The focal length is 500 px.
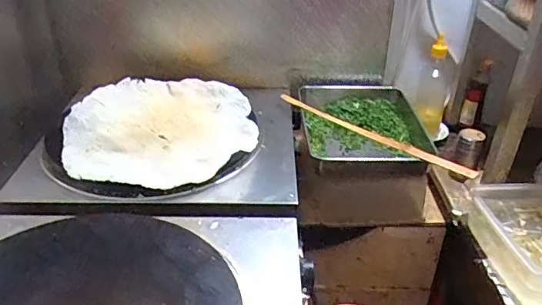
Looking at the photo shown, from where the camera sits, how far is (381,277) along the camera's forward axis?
105.0 centimetres

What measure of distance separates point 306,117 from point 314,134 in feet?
0.14

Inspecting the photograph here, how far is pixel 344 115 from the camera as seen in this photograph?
112.1 centimetres

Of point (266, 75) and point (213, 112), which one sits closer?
point (213, 112)

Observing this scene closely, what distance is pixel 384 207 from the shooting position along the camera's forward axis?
1012mm

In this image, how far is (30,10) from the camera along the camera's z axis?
42.11 inches

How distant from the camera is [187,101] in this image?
39.57 inches

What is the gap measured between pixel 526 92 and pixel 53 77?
99.8 cm

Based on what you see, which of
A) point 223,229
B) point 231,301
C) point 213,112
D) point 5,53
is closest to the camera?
point 231,301

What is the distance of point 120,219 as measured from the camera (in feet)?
2.35

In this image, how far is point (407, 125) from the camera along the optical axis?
3.555 ft

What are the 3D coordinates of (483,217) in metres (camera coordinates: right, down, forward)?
(0.358, 0.110, 0.840)

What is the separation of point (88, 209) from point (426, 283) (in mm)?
680

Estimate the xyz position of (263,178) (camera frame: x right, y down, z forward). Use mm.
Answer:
(-12, 44, 849)

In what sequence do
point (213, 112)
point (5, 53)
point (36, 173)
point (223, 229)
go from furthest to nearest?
point (5, 53)
point (213, 112)
point (36, 173)
point (223, 229)

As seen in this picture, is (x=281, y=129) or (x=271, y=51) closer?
(x=281, y=129)

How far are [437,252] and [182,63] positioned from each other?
0.70 meters

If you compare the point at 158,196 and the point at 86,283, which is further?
the point at 158,196

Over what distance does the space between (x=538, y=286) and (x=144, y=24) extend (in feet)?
3.06

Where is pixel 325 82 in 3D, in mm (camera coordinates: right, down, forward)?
(126, -164, 1160)

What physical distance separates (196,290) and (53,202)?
32.6 centimetres

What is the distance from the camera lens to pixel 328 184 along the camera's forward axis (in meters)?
0.97

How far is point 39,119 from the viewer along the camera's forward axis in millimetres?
1117
